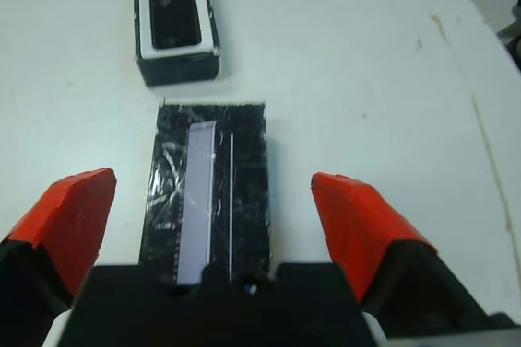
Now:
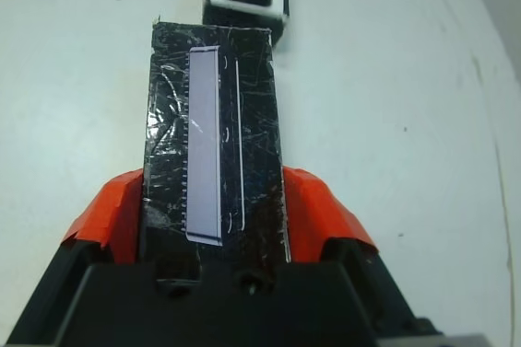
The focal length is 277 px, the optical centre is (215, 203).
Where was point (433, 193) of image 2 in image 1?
[410, 175]
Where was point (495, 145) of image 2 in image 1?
[471, 102]
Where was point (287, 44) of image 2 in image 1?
[231, 67]
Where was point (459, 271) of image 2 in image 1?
[452, 250]
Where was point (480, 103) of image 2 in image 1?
[447, 60]
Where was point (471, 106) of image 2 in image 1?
[437, 67]
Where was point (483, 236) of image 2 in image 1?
[473, 205]
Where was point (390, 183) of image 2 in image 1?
[361, 178]
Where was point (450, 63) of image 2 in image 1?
[405, 27]
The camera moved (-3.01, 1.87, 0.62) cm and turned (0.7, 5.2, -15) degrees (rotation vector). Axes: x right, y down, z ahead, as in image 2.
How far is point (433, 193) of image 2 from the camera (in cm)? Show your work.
Same point in image 1: (410, 175)
Lens distortion: small
Corrected for the turn = (410, 175) rotated by (-0.7, -5.2, 15) degrees = (375, 225)
Disparity in x = 375 - 433 = -58 px
Pixels from centre = 375 - 215 = 160 px
Depth = (focal length · move right - pixels from centre · move ahead) / disparity = (277 · (-3.01) - 160 · 0.62) / (-58) = (-833.77 - 99.2) / (-58) = -932.97 / (-58) = 16.1 cm
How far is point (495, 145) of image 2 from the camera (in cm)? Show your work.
Same point in image 1: (471, 102)
Lens distortion: too large to triangulate
Depth ≈ 18.1 cm
